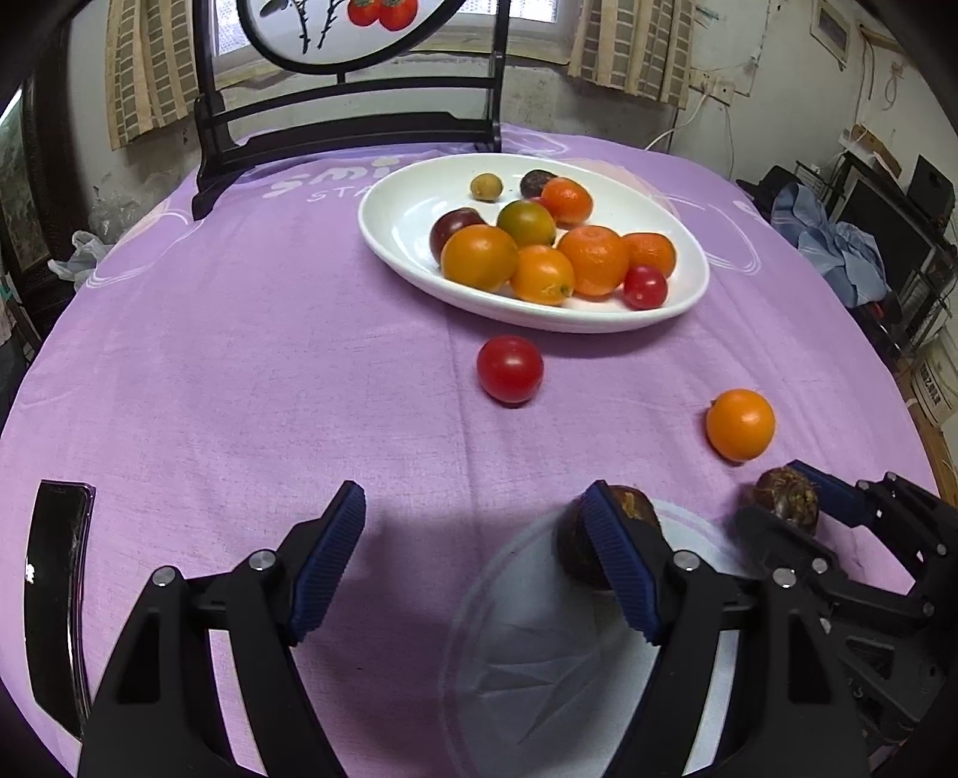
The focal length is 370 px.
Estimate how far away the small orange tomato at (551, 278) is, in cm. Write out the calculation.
Actual span ≈ 3.1 cm
Edges: (517, 267), (573, 285)
Apparent span = sqrt((573 - 517)^2 + (285 - 267)^2) = 59 px
Depth = focal length * actual span / apparent span = 370 * 3.1 / 59 = 19.4 cm
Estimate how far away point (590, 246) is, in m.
0.19
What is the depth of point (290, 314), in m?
0.20
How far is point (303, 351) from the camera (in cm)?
18.1
